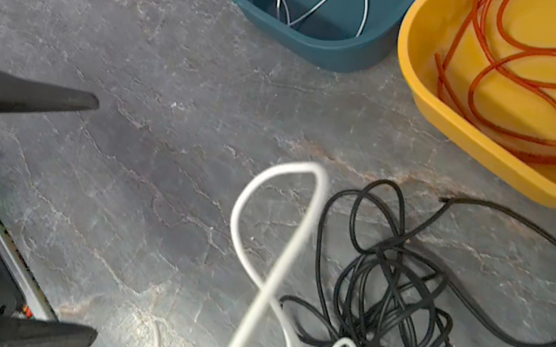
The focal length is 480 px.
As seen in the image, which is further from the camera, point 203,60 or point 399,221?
point 203,60

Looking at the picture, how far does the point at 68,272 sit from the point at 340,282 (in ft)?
0.753

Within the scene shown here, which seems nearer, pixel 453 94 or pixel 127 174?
pixel 453 94

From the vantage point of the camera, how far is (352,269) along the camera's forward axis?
0.360 meters

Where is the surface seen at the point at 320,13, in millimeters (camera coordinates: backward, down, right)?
(-409, -128, 32)

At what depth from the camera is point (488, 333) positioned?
1.105 feet

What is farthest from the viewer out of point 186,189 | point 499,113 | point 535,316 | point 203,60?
point 203,60

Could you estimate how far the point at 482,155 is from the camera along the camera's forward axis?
32.5cm

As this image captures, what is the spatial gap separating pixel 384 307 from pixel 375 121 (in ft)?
0.412

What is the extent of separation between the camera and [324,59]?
1.203ft

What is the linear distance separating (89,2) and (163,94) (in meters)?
0.149

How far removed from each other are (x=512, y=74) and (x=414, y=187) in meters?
0.097

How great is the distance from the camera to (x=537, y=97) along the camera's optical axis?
0.360 meters

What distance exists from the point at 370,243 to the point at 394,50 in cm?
14.1

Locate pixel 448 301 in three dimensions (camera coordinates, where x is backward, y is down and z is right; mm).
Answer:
(-345, 75, 105)

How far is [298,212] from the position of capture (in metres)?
0.376

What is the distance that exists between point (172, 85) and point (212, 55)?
45 mm

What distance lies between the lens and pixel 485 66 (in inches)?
14.59

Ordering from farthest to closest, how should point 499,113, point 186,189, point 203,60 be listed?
point 203,60 > point 186,189 > point 499,113

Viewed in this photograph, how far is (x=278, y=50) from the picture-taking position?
413mm

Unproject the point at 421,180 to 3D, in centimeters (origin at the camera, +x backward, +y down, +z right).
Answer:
(-36.6, 0.2, 9.6)

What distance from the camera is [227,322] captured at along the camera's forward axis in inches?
14.41

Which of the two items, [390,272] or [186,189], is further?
[186,189]
